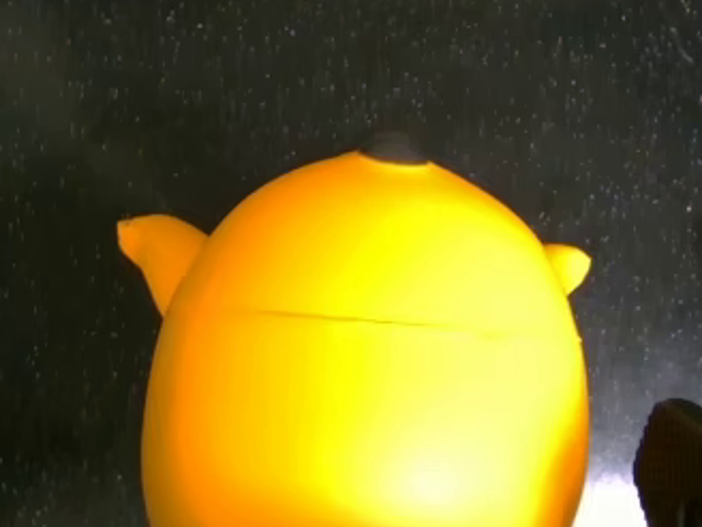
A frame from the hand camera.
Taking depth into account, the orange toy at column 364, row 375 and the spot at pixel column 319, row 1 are 166 millimetres apart.
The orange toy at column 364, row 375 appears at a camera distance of 80 millimetres.
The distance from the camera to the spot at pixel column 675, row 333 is 210 millimetres.
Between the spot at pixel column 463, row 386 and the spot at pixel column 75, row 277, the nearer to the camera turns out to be the spot at pixel column 463, row 386.
